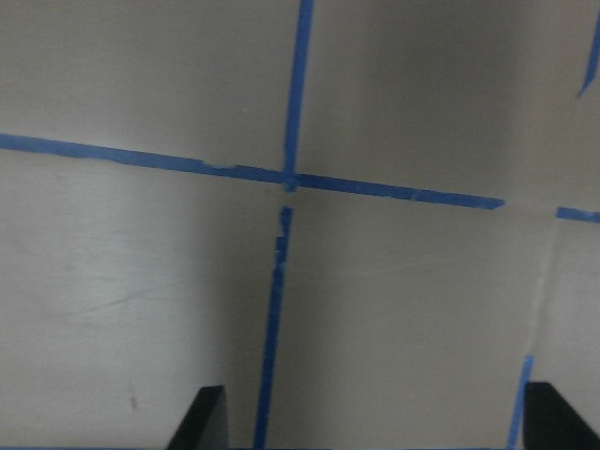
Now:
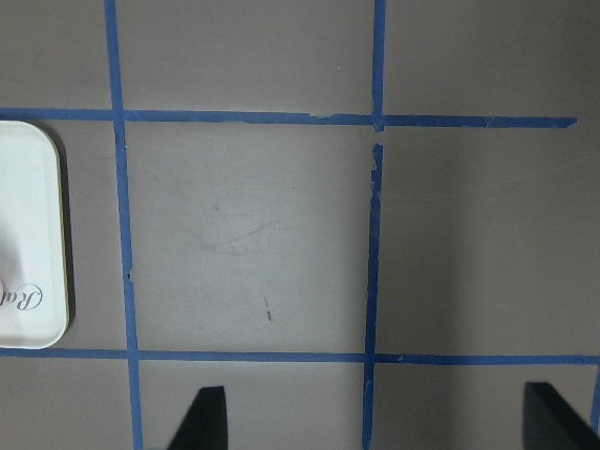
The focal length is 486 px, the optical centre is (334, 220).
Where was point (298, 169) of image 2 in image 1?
[185, 228]
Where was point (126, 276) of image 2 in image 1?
out of view
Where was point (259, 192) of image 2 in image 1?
[131, 253]
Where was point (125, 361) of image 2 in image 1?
out of view
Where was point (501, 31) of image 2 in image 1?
[437, 95]
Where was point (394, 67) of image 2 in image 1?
[314, 119]
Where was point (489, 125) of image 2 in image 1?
[414, 197]
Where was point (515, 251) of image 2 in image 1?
[430, 337]
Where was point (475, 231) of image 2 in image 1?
[389, 313]
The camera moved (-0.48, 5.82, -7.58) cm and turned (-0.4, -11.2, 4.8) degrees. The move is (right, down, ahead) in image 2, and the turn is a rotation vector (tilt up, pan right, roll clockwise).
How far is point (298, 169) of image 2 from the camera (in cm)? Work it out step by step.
Match in image 1: (185, 228)
Lens distortion: small
Corrected for the turn = (185, 228) rotated by (0.4, 11.2, -4.8) degrees = (285, 232)
Parallax in y = 232 - 169 = 63 px
Pixels from centre = 232 - 220 = 12 px
Depth = (focal length * move down - pixels from centre * move ahead) / parallax = (486 * 5.82 - 12 * (-7.58)) / 63 = (2828.52 - (-90.96)) / 63 = 2919.48 / 63 = 46.3 cm
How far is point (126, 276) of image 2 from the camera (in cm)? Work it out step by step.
Match in image 1: out of view, so can't triangulate
Depth ≈ 47.9 cm
